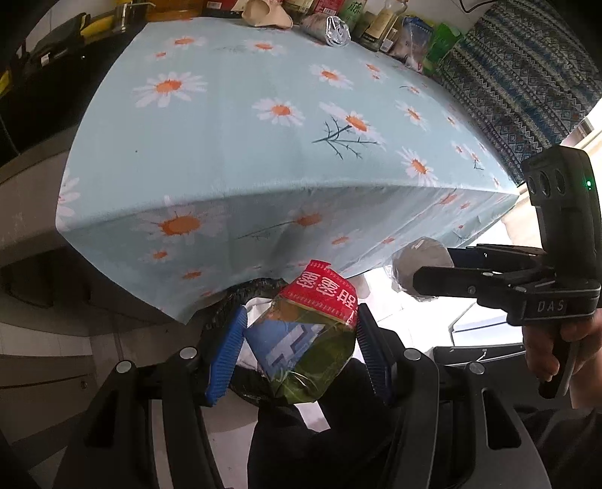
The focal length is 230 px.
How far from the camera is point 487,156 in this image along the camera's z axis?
37.7cm

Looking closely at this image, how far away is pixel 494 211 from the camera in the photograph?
1.608 feet

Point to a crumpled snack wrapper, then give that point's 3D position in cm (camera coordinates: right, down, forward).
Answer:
(307,340), at (0.2, 3.9, 9.8)

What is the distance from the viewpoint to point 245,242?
20.0 centimetres

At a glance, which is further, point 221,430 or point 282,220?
point 221,430

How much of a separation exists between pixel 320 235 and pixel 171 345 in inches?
32.75

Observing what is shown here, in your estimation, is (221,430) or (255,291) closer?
(255,291)

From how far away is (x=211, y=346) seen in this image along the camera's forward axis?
0.264 ft

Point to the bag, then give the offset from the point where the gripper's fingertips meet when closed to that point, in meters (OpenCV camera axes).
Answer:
(414, 259), offset (0.075, -0.030, 0.012)

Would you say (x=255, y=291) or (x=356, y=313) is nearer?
(x=356, y=313)

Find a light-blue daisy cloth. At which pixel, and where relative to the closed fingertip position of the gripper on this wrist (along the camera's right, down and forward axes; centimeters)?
(263, 124), offset (-2.8, -12.6, 1.7)

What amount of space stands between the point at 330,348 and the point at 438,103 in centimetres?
54.9

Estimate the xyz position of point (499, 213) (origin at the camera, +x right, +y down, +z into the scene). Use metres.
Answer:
(0.577, -0.111, 0.493)

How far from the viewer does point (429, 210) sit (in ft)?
0.92

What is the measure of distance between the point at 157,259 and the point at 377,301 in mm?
1152

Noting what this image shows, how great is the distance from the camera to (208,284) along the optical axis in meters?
0.31

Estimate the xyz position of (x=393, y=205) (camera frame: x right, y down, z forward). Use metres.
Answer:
(0.091, -0.047, 0.218)

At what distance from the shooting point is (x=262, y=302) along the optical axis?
1.618 feet

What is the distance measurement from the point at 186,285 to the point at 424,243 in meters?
0.27

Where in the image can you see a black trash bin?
(233,301)

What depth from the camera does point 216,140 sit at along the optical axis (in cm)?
12.9

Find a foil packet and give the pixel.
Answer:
[334,28]
